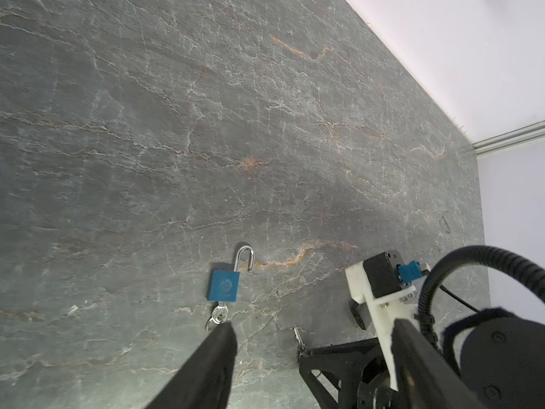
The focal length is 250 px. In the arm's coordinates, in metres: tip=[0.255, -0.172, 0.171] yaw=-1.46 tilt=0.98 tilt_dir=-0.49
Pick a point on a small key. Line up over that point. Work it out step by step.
Small key: pixel (219, 314)
Spot straight below the gripper: (184, 303)
Gap right in the picture: about 0.029 m
Gap up in the picture: about -0.010 m
Picture right, in the arm's axes = (cos(yaw), sin(yaw)) = (cos(-1.46), sin(-1.46)) = (0.111, -0.994)
Picture up, in the arm's axes = (-sin(yaw), cos(yaw)) = (0.994, 0.111)
Move = gap right * picture right + gap up * picture up = 0.029 * (0.111, -0.994) + (-0.010) * (0.994, 0.111) = (-0.007, -0.030) m
Target = tip + move = (0.255, -0.172) + (-0.007, -0.030) = (0.248, -0.202) m
Distance to move = sqrt((-0.007)^2 + (-0.030)^2) = 0.031 m
Lined up already (within 0.02 m)? 0.031 >= 0.02, so no
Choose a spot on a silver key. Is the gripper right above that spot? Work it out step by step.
Silver key: pixel (297, 332)
Spot straight below the gripper: (184, 303)
Gap right in the picture: about 0.118 m
Gap up in the picture: about -0.035 m
Picture right, in the arm's axes = (cos(yaw), sin(yaw)) = (cos(-1.46), sin(-1.46)) = (0.111, -0.994)
Picture up, in the arm's axes = (-sin(yaw), cos(yaw)) = (0.994, 0.111)
Move = gap right * picture right + gap up * picture up = 0.118 * (0.111, -0.994) + (-0.035) * (0.994, 0.111) = (-0.022, -0.121) m
Target = tip + move = (0.255, -0.172) + (-0.022, -0.121) = (0.233, -0.293) m
Distance to move = sqrt((-0.022)^2 + (-0.121)^2) = 0.123 m
Lined up (within 0.02 m)? 0.123 >= 0.02, so no
